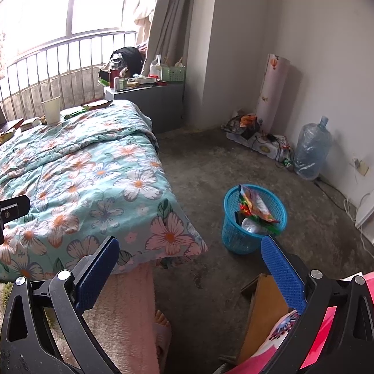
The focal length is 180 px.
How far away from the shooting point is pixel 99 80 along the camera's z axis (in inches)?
55.57

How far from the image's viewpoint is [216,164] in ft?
3.759

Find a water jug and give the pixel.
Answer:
(311, 147)

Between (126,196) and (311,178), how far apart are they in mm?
1357

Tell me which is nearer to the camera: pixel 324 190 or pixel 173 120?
pixel 324 190

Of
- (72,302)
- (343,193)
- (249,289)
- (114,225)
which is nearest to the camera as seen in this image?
(72,302)

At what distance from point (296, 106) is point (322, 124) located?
1.098ft

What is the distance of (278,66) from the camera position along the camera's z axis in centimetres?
96.5

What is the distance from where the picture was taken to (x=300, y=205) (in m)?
0.932

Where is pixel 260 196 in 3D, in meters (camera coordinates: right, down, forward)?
(0.308, 0.039, 0.699)

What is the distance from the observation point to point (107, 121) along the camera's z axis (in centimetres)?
42.2

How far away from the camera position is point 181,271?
62.8cm

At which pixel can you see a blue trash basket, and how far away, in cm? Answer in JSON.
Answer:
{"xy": [254, 220], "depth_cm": 53.4}

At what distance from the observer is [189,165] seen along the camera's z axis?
43.81 inches

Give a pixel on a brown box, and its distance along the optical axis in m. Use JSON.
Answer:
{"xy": [264, 311], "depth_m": 0.365}

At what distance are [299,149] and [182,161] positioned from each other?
0.869 meters

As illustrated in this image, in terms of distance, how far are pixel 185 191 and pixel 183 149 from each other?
410mm

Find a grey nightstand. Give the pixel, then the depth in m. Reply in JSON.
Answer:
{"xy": [143, 104], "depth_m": 1.158}

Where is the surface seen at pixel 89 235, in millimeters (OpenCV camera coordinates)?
(-130, 65, 205)

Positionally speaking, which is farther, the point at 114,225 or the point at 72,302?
the point at 114,225

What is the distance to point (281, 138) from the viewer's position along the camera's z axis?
4.267 ft
